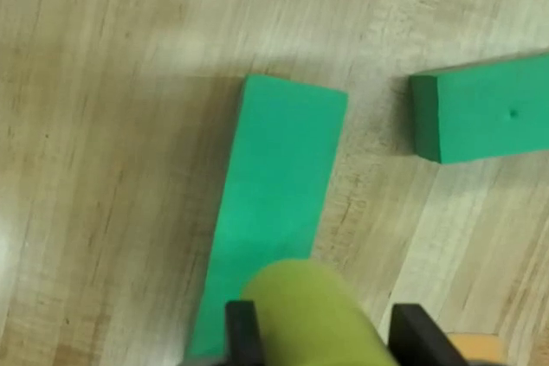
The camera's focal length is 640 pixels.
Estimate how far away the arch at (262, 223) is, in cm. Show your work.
Real size ≈ 3.6 cm
Edges: (218, 214), (315, 235)
Size in pixels = sqrt((315 - 218)^2 + (235 - 214)^2) = 99 px
Distance = focal length * real size / size in pixels = 640 * 3.6 / 99 = 23.3 cm
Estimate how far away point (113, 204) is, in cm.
31.4
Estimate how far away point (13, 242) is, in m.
0.321
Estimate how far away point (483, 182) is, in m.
0.303
